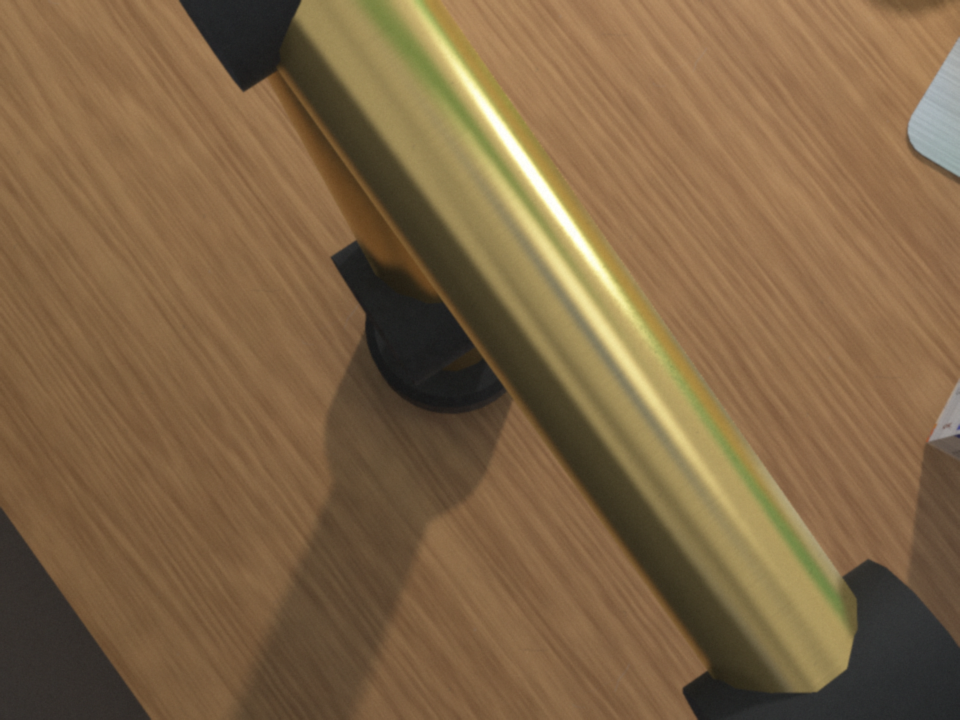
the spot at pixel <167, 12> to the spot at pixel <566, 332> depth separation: 32.8 cm
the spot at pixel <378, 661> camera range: 63.2 cm
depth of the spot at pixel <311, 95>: 34.3 cm
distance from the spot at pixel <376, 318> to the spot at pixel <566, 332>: 15.2 cm
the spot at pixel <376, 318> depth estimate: 48.4 cm
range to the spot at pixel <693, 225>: 65.7 cm
